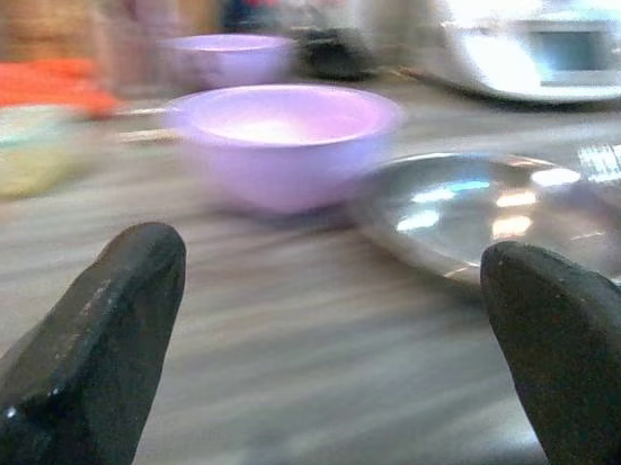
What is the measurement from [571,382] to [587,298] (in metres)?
0.013

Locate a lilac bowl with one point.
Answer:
(283, 141)

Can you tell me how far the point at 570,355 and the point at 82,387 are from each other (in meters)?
0.071

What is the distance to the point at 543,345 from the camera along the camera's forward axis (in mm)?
79

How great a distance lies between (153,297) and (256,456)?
99mm

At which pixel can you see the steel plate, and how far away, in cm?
[525, 208], 28.3 cm

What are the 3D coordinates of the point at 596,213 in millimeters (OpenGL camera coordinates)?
(167, 11, -267)

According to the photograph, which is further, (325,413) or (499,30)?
(499,30)

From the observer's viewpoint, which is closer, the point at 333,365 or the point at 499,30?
the point at 333,365

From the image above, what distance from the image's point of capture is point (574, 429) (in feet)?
0.233

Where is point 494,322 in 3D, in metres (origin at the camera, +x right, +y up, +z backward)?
(0.040, -0.019, -0.099)

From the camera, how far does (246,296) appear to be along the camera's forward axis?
8.93 inches

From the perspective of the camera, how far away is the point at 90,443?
2.40 inches

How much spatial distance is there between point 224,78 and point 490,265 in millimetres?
515

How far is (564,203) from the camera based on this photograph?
0.280 m

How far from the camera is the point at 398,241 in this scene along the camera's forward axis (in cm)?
22.5

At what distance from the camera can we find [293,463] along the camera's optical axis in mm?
154

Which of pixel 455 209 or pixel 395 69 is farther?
pixel 395 69

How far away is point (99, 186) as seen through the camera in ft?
1.099
